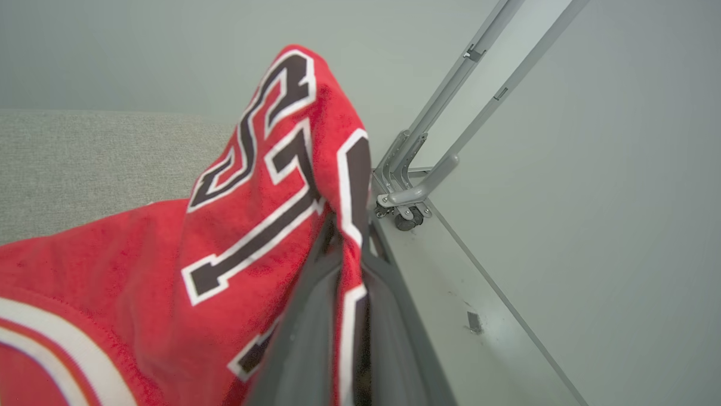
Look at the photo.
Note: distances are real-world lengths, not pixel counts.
Kindly provide the distance between point (95, 148) and point (199, 66).
Answer:
30.6cm
Which is at less depth: point (158, 27) or point (199, 66)?
Answer:
point (158, 27)
Tell me which of point (175, 5) and point (351, 46) sits nearer to the lens.
Answer:
point (175, 5)
Please identify which of point (672, 30) and point (95, 148) is nearest the camera.
Answer:
point (95, 148)
Can you tell how far point (677, 223) is from the camera?
Answer:
48.9cm
How far from point (175, 5) is point (677, 223)?
Answer:
88.1cm
